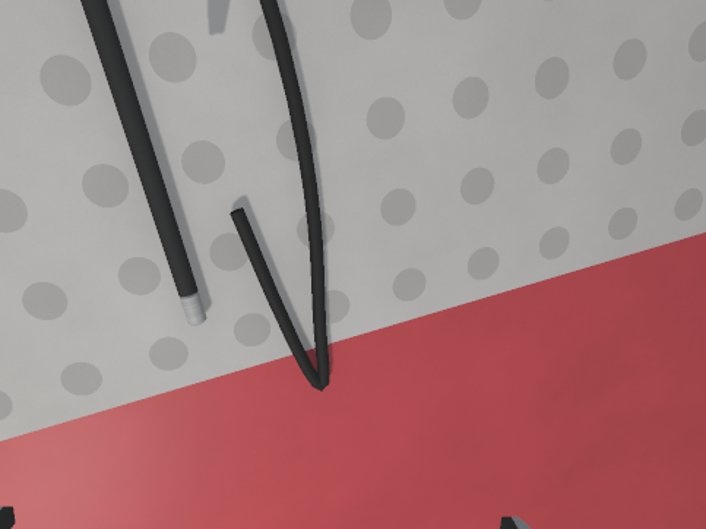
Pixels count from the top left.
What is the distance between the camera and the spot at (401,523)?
~280 mm
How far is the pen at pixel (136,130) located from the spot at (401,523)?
~251 mm
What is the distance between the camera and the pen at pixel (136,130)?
~169 mm
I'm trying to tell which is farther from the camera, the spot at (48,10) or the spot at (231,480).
the spot at (231,480)
